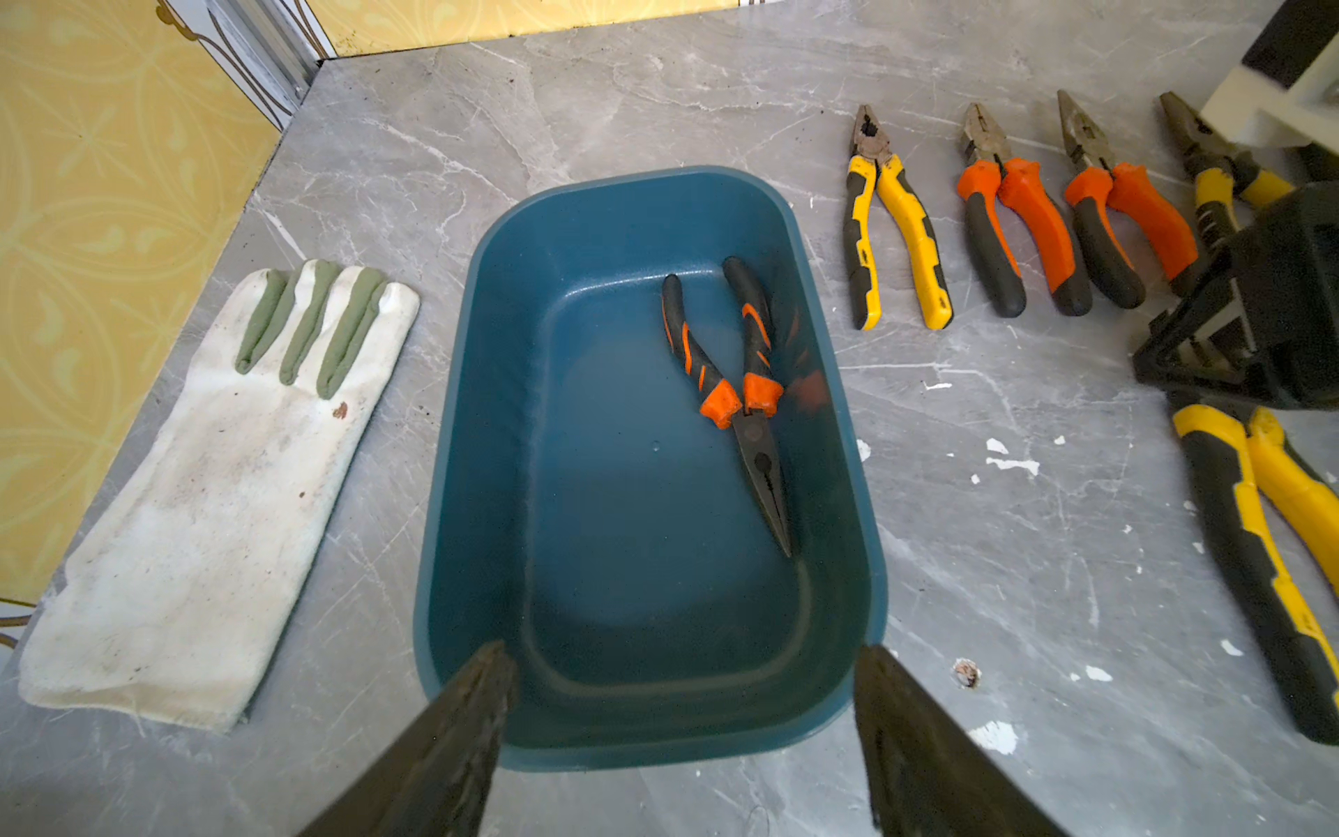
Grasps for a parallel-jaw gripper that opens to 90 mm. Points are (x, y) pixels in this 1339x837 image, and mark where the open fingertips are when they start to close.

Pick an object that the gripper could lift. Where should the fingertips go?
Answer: [[823, 216], [931, 209]]

